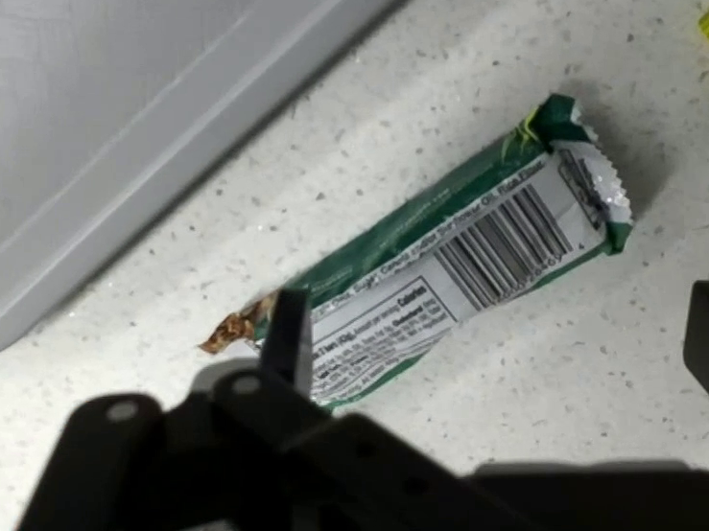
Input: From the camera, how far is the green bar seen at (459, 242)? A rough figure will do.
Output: The green bar seen at (459, 242) sits about 19 centimetres away.
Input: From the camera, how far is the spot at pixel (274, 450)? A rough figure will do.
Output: The spot at pixel (274, 450) sits about 10 centimetres away.
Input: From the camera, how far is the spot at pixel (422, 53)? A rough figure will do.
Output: The spot at pixel (422, 53) sits about 19 centimetres away.
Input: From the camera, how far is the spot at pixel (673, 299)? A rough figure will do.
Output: The spot at pixel (673, 299) sits about 23 centimetres away.
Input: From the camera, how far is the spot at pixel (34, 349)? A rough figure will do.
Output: The spot at pixel (34, 349) sits about 23 centimetres away.
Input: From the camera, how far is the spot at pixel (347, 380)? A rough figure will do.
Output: The spot at pixel (347, 380) sits about 21 centimetres away.
